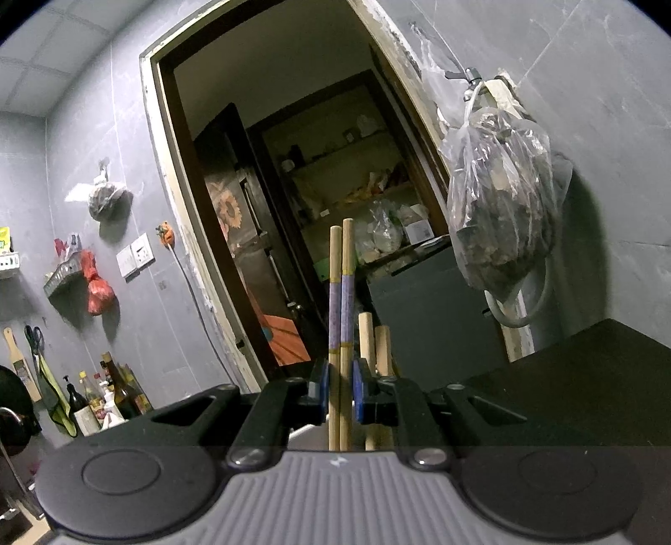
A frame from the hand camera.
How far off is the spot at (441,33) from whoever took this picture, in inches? 21 in
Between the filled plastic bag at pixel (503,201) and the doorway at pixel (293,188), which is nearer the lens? the filled plastic bag
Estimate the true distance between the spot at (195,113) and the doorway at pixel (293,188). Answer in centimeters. 83 cm
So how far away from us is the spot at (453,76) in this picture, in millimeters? 449 mm
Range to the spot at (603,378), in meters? 0.28 m
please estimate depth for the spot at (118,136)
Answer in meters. 0.77 m
